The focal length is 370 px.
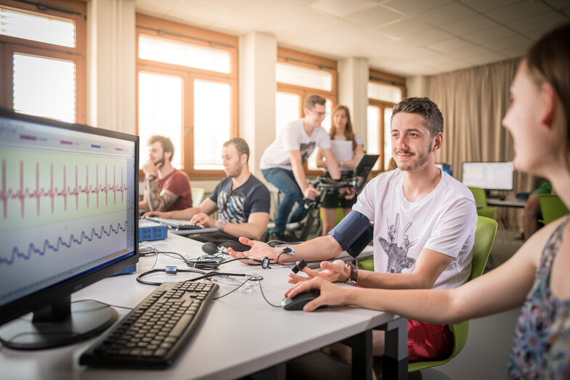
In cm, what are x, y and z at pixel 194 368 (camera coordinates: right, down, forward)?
(-15, 29, 61)

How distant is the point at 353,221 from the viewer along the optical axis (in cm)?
151

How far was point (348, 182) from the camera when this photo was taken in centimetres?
367

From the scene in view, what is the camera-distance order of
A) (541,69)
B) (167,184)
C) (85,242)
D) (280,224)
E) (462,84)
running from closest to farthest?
(541,69) < (85,242) < (167,184) < (280,224) < (462,84)

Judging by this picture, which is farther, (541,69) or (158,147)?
(158,147)

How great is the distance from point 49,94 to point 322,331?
4.28 meters

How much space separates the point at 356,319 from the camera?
0.82 meters

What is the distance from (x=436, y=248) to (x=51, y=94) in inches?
166

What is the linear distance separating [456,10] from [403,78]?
3.20m

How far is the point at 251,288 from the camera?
104 cm

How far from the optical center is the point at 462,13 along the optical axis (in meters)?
4.61

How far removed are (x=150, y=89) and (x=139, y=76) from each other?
19 cm

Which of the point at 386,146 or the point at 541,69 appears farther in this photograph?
the point at 386,146

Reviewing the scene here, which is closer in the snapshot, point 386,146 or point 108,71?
point 108,71

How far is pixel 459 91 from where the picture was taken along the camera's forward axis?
726 centimetres

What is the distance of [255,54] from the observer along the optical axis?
517 centimetres

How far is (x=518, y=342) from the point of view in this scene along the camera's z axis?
2.18 feet

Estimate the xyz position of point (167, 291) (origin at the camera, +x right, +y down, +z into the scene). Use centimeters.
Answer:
(-29, 25, 94)

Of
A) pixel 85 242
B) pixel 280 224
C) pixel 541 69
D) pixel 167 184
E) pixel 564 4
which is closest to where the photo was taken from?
pixel 541 69

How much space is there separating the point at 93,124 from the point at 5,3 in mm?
1370

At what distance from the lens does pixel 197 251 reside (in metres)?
1.56

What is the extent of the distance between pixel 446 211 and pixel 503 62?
6.76 m

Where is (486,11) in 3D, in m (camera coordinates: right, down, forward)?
(2.46, -2.17, 4.56)
